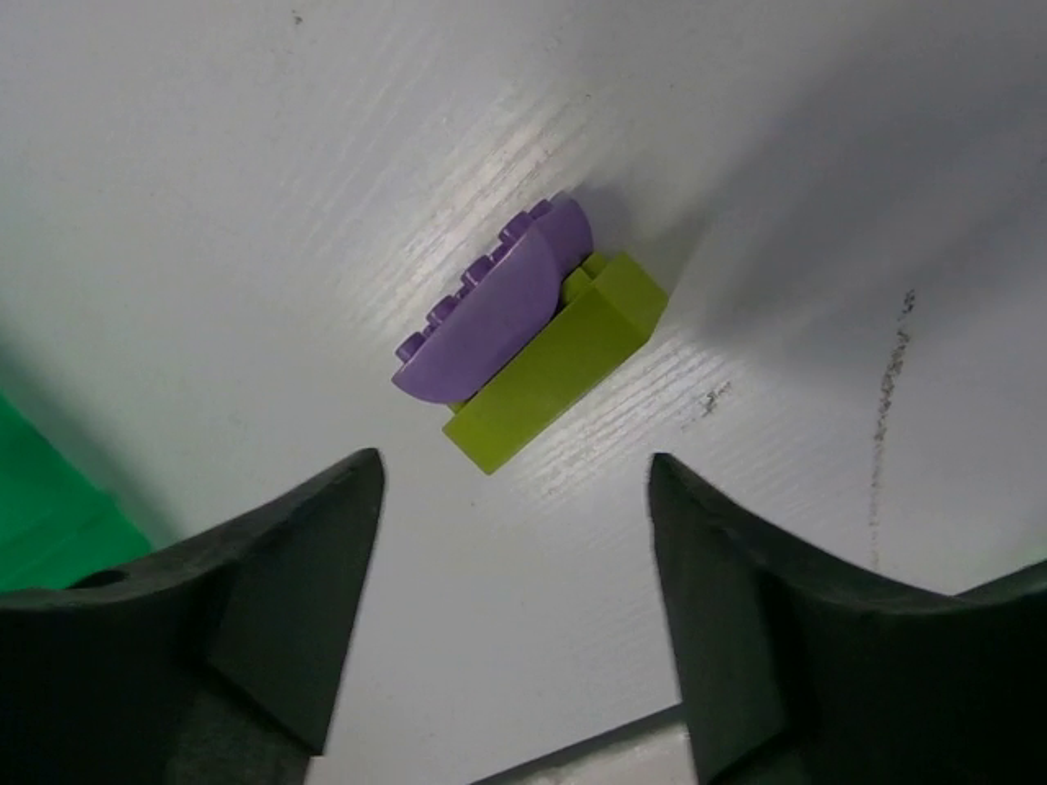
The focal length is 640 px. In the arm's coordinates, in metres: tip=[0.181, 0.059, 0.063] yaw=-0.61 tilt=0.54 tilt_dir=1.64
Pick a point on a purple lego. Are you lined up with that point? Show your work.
Purple lego: pixel (493, 313)
Going straight down, the gripper lands at: (545, 426)
Gap right in the image ≈ -0.013 m
Gap up in the image ≈ 0.030 m
Image right, in the arm's axes = (cos(yaw), sin(yaw)) = (cos(-0.61), sin(-0.61)) = (0.820, -0.573)
Image up, in the arm's axes = (-sin(yaw), cos(yaw)) = (0.573, 0.820)
Move = gap right * image right + gap up * image up = -0.013 * (0.820, -0.573) + 0.030 * (0.573, 0.820) = (0.007, 0.032) m
New position = tip + move = (0.181, 0.059) + (0.007, 0.032) = (0.188, 0.091) m
Distance to move = sqrt(0.007^2 + 0.032^2) = 0.033 m
Lined up (within 0.02 m)? 0.033 >= 0.02, so no
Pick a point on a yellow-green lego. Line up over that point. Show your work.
Yellow-green lego: pixel (557, 362)
Going straight down, the gripper lands at: (545, 426)
Gap right in the image ≈ 0.003 m
Gap up in the image ≈ 0.019 m
Image right, in the arm's axes = (cos(yaw), sin(yaw)) = (cos(-0.61), sin(-0.61)) = (0.820, -0.573)
Image up, in the arm's axes = (-sin(yaw), cos(yaw)) = (0.573, 0.820)
Move = gap right * image right + gap up * image up = 0.003 * (0.820, -0.573) + 0.019 * (0.573, 0.820) = (0.013, 0.014) m
New position = tip + move = (0.181, 0.059) + (0.013, 0.014) = (0.194, 0.073) m
Distance to move = sqrt(0.013^2 + 0.014^2) = 0.019 m
Lined up before the move (within 0.02 m)? 0.019 < 0.02, so yes
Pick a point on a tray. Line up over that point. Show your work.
Tray: pixel (49, 524)
Going straight down, the gripper lands at: (545, 426)
Gap right in the image ≈ -0.230 m
Gap up in the image ≈ -0.094 m
Image right, in the arm's axes = (cos(yaw), sin(yaw)) = (cos(-0.61), sin(-0.61)) = (0.820, -0.573)
Image up, in the arm's axes = (-sin(yaw), cos(yaw)) = (0.573, 0.820)
Move = gap right * image right + gap up * image up = -0.230 * (0.820, -0.573) + (-0.094) * (0.573, 0.820) = (-0.242, 0.055) m
New position = tip + move = (0.181, 0.059) + (-0.242, 0.055) = (-0.061, 0.114) m
Distance to move = sqrt((-0.242)^2 + 0.055^2) = 0.248 m
Lined up before the move (within 0.02 m)? 0.248 >= 0.02, so no
